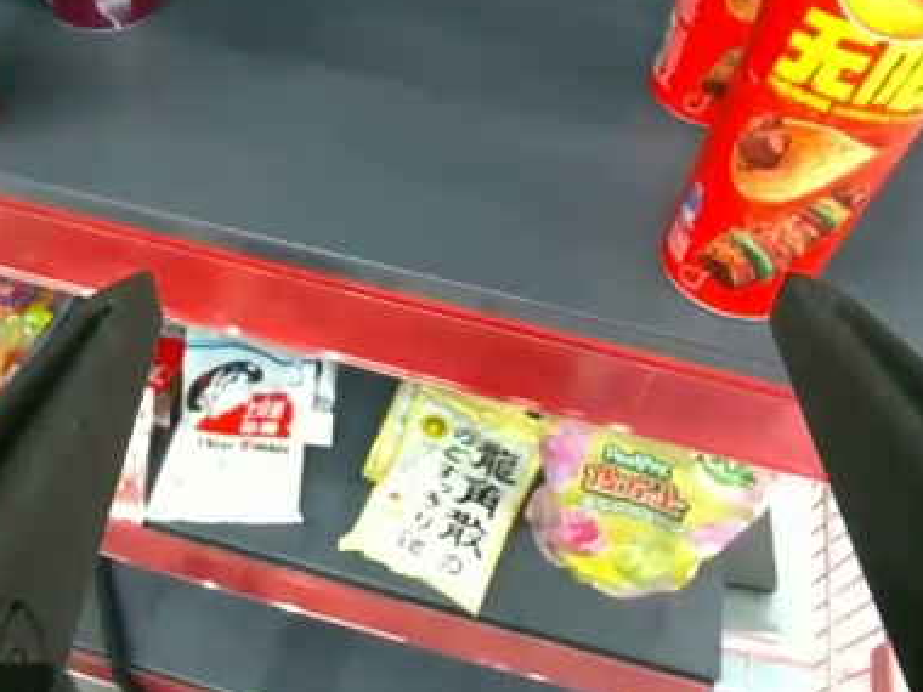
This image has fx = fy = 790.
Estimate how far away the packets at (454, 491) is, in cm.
73.0
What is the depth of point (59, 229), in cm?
37.0
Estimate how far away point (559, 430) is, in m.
0.623
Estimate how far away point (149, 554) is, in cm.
73.1
